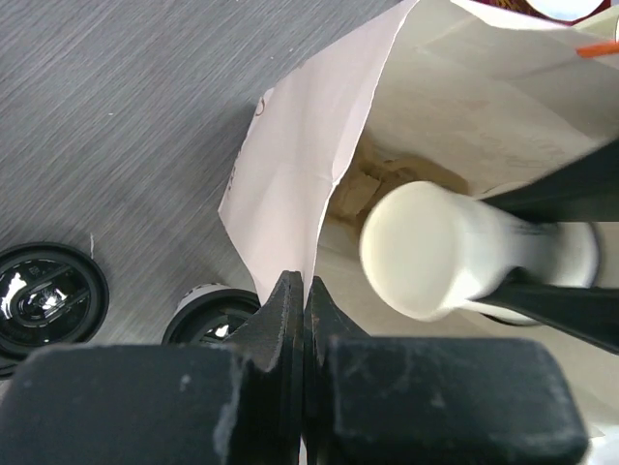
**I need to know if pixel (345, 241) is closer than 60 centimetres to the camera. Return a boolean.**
True

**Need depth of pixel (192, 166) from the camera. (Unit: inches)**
The depth is 13.4 inches.

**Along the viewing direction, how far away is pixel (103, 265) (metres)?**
Its depth is about 0.320 metres.

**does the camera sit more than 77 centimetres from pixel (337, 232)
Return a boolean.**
False

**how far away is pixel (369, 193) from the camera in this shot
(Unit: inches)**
It's 13.8 inches away.

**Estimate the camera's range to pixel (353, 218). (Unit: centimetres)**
Around 35.7 centimetres.

